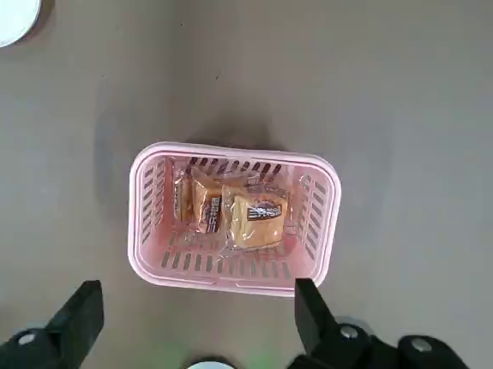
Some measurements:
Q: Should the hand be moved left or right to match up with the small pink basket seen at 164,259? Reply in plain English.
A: Left, judging by the image.
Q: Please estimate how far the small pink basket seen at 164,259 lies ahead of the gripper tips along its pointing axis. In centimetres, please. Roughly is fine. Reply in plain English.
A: 34 cm from the fingertips.
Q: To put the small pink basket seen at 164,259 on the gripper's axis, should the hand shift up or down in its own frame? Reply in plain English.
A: Move the gripper down.
